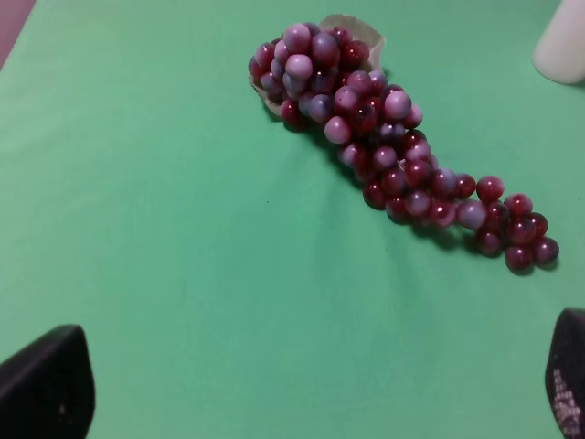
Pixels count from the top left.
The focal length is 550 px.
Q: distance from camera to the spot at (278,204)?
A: The depth is 40.4 centimetres.
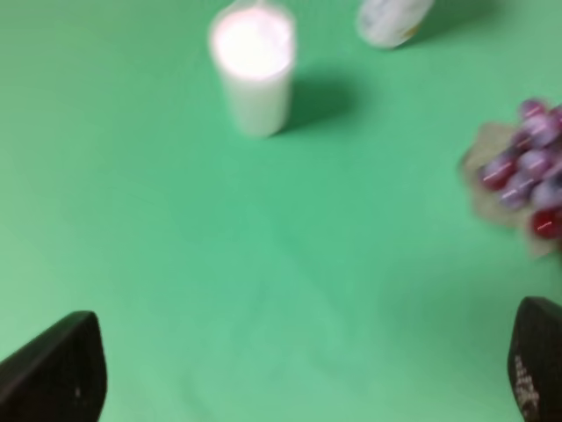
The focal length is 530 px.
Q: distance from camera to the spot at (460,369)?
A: The depth is 45.4 centimetres.
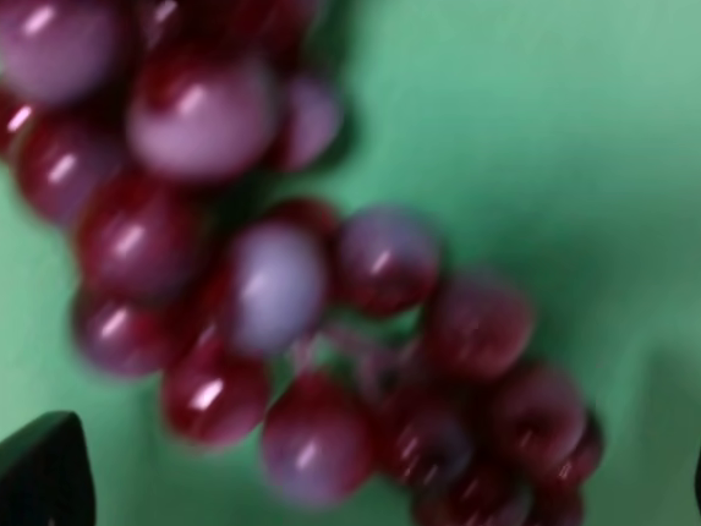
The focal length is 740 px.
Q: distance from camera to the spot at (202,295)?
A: The depth is 11.2 centimetres.
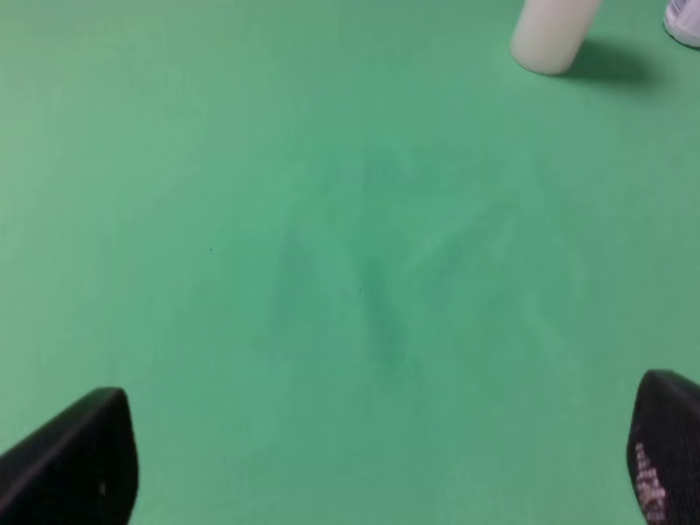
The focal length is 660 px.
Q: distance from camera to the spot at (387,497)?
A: The depth is 33.4 centimetres.
